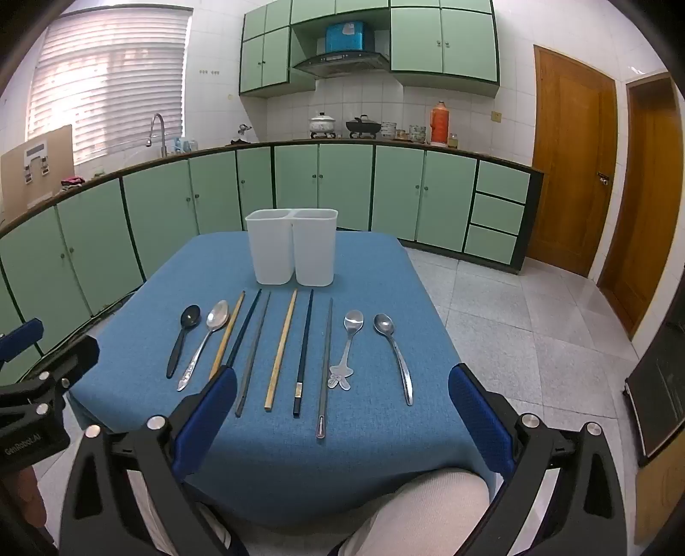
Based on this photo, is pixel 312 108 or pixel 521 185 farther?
pixel 312 108

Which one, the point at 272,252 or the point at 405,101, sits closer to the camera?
the point at 272,252

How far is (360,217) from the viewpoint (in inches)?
79.90

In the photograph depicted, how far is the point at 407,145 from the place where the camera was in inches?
62.03

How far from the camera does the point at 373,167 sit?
5.809ft

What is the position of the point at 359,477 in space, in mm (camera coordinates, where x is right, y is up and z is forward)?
(16, -178, 207)

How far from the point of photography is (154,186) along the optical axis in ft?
3.90

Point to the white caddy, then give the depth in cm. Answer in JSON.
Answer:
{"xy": [293, 246], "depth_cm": 43.6}

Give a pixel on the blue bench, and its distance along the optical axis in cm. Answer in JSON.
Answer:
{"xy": [376, 431], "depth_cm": 23.2}

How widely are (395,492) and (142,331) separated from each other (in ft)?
1.39

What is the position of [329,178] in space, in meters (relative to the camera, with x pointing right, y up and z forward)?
(-0.104, 0.907, 1.966)

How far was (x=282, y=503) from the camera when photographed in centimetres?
21.7

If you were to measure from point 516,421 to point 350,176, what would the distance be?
204.2 centimetres

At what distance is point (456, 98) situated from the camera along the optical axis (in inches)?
64.17

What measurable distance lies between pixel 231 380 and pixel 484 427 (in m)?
0.10

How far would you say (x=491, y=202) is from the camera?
4.941 feet

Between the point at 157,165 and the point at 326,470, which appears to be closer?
the point at 326,470

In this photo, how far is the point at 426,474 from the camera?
20.9 cm

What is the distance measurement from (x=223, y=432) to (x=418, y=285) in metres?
0.40
